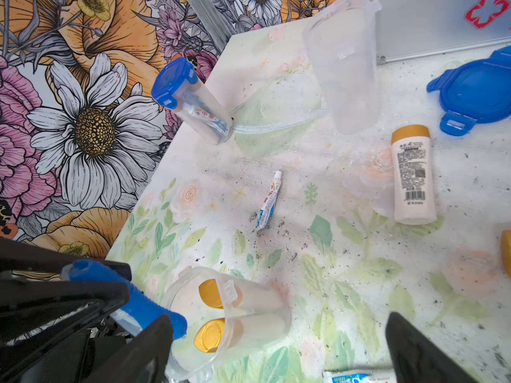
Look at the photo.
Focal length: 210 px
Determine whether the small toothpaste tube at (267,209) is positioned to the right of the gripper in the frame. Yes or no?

No.

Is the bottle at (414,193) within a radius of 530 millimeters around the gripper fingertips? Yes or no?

Yes.

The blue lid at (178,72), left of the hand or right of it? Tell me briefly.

Left, judging by the image.

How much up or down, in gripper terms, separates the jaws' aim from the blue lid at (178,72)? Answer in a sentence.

Jog 105 millimeters up.

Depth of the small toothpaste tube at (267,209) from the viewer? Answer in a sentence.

It's about 339 millimeters away.

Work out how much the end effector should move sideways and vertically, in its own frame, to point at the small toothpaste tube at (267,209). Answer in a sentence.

It's 18 millimeters left and 77 millimeters down in the gripper's frame.

